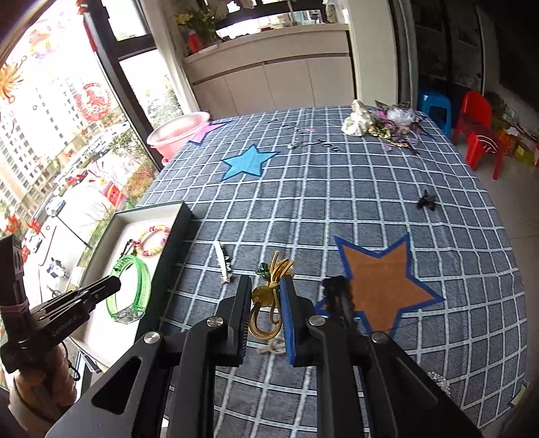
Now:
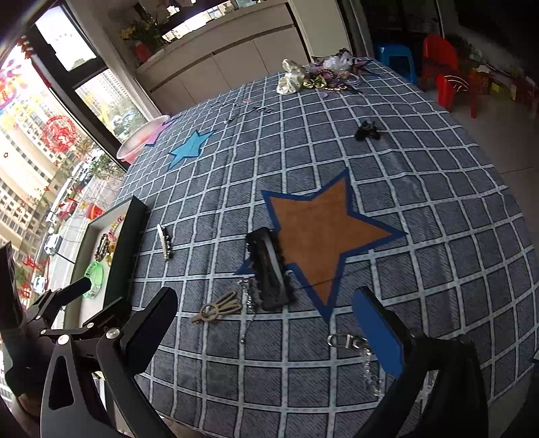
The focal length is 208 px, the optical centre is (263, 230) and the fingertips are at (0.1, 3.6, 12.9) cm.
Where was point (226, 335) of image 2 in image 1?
[293, 367]
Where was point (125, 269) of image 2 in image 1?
[166, 278]
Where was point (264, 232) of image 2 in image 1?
[341, 280]
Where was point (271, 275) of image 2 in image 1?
[342, 319]
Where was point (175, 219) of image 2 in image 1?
[236, 240]
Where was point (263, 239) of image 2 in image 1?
[339, 286]
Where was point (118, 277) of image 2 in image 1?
[159, 286]
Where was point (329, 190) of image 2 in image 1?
[394, 252]
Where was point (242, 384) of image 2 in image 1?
[301, 411]
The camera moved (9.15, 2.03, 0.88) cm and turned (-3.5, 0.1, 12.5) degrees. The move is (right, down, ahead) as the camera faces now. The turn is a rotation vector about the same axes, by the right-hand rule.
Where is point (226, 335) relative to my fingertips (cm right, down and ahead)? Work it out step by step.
In image 1: (293, 367)
Lens distortion: too large to triangulate
Depth ≈ 17.3 cm
Right of the camera ≈ -3.5 cm
Down from the camera ≈ 9.8 cm
From the fingertips = (right, down, depth) - fingertips = (-3.5, 9.8, 17.3) - (0.1, 3.6, 12.9) = (-3.6, 6.2, 4.4) cm
Between the fingers? no
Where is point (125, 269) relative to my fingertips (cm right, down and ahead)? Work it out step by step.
In image 1: (166, 278)
Lens distortion: too large to triangulate
Depth ≈ 26.8 cm
Right of the camera ≈ -21.6 cm
Down from the camera ≈ 6.1 cm
From the fingertips = (right, down, depth) - fingertips = (-21.6, 6.1, 26.8) - (0.1, 3.6, 12.9) = (-21.7, 2.5, 13.9) cm
Between the fingers? no
